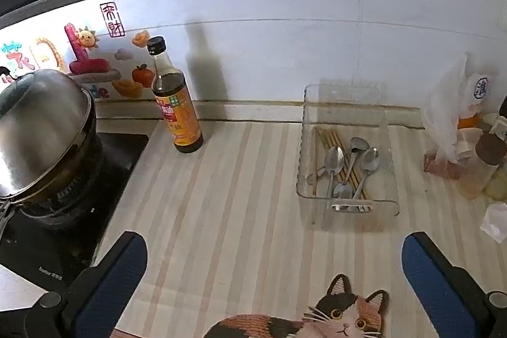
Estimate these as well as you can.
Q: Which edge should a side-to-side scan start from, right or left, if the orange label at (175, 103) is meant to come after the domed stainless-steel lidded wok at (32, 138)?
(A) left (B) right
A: (A)
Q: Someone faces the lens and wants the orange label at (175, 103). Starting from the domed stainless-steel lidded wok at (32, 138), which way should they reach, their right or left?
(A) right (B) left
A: (B)
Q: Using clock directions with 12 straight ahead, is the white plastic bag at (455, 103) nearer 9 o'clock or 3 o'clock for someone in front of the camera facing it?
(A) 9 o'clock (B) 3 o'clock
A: (A)
